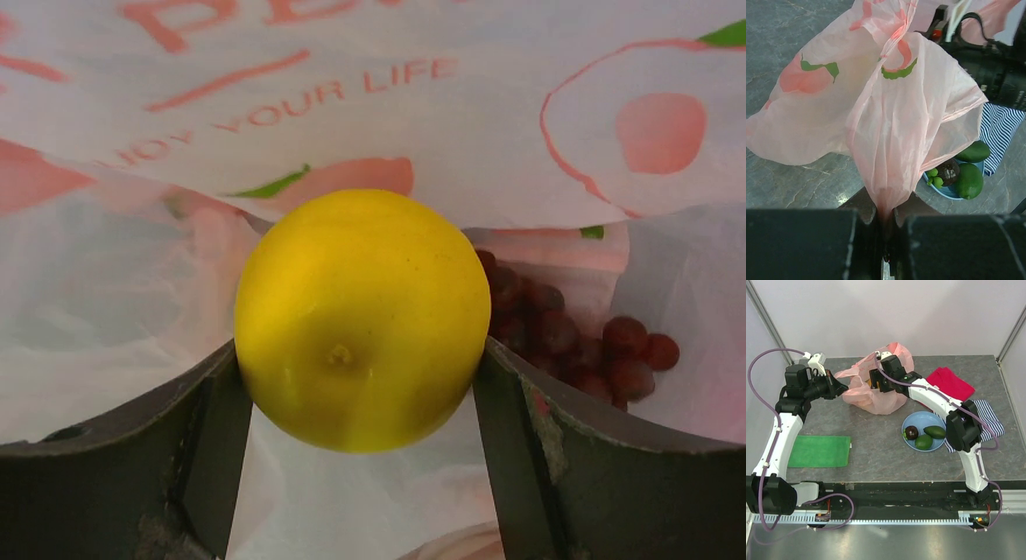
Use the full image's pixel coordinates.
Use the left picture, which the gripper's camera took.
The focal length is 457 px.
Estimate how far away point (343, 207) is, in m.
0.127
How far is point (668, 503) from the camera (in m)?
0.053
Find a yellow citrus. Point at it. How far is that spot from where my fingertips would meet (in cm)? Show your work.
Where the fingertips would meet: at (365, 344), depth ≈ 14.9 cm
Yellow citrus: at (361, 320), depth ≈ 11.3 cm
Ahead = object depth - fingertip depth = 11.3 - 14.9 = -3.6 cm
Right of the fingertips ≈ 0.0 cm
Down from the fingertips ≈ -1.1 cm
Distance = √(ahead² + right² + down²) = √((-3.6)² + 0.0² + (-1.1)²) = 3.8 cm
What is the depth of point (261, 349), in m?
0.117
